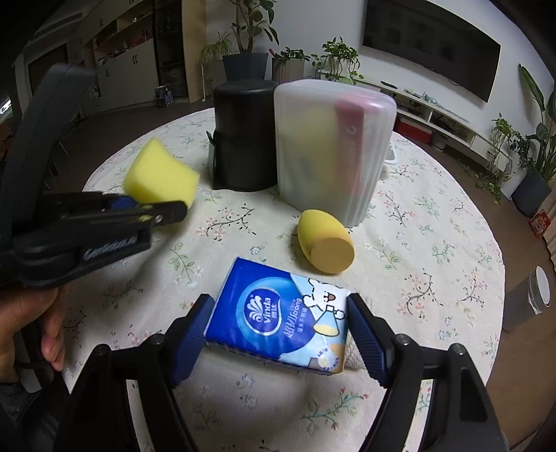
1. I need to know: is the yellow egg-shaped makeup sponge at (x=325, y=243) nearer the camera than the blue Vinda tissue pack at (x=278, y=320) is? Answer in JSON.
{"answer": false}
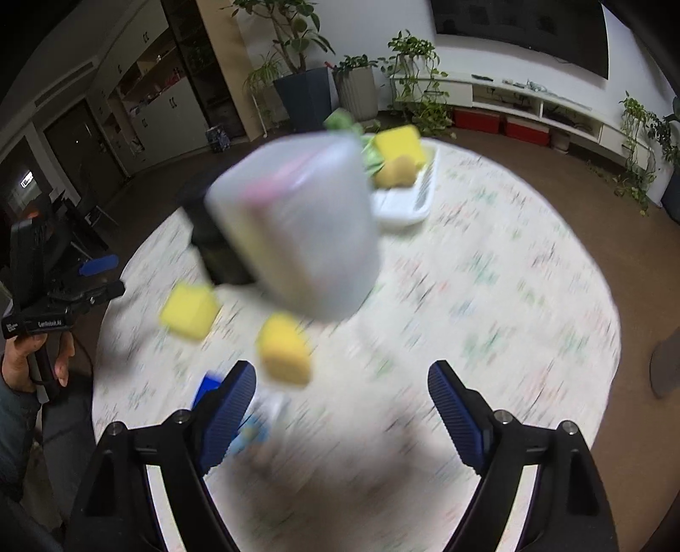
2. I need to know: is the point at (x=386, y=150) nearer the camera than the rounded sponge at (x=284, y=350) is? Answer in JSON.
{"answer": false}
